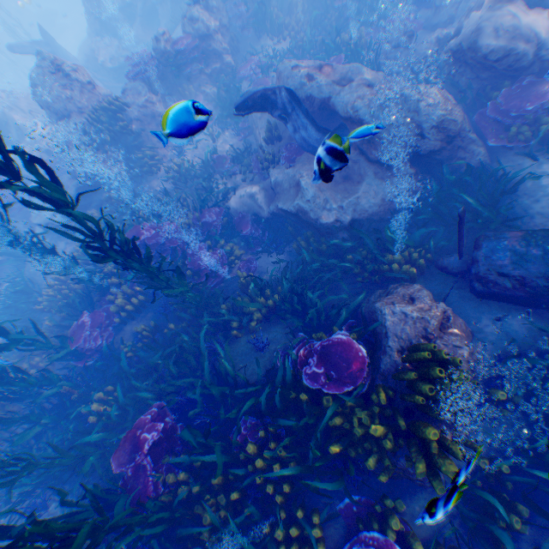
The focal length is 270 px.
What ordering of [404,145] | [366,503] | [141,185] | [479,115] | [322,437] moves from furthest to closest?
[141,185] > [479,115] > [404,145] > [322,437] > [366,503]

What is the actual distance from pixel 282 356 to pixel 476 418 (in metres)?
3.59

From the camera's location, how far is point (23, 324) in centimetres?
991

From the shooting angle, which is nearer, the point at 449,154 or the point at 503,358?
the point at 503,358

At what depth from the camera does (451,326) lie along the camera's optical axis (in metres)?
4.99

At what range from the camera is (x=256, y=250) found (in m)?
9.07

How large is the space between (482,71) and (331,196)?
4.90 meters

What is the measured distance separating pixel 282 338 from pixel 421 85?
6.77 metres

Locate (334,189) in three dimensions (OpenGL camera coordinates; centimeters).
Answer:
(173, 245, -787)

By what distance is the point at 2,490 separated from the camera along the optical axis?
650 centimetres

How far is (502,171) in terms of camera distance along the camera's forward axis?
21.0 feet

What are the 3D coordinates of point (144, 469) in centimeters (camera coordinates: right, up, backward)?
(-224, -337, -474)

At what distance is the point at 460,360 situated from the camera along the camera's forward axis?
385 cm

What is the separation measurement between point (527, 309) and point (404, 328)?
2.58 m

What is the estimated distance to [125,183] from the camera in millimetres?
11086

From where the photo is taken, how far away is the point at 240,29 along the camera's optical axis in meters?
12.3

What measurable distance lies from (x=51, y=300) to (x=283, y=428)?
1030 cm

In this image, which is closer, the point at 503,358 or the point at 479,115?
the point at 503,358

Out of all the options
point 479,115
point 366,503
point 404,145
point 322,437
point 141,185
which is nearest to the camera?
point 366,503

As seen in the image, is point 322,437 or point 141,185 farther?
point 141,185

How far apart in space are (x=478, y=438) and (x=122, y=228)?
1074 centimetres

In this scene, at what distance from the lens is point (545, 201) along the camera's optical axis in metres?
5.96

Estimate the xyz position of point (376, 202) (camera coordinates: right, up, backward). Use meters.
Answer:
(2.75, 1.96, -7.44)
